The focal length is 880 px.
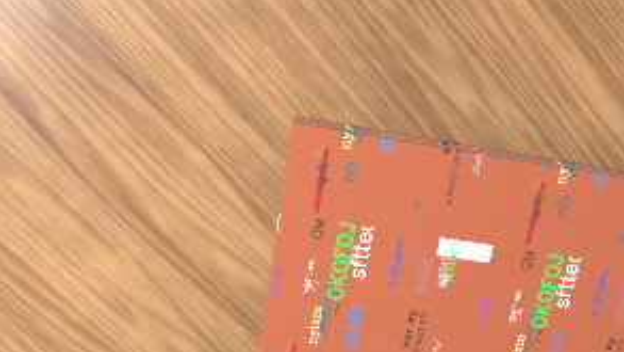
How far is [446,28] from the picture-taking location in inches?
13.61

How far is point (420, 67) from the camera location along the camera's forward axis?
35.1cm

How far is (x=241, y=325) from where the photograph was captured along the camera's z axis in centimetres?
39.5

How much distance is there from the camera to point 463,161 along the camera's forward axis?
0.353 meters

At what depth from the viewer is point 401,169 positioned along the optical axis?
356 millimetres

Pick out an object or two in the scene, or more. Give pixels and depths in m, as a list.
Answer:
- book [527,323]: 0.376 m

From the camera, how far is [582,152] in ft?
1.178
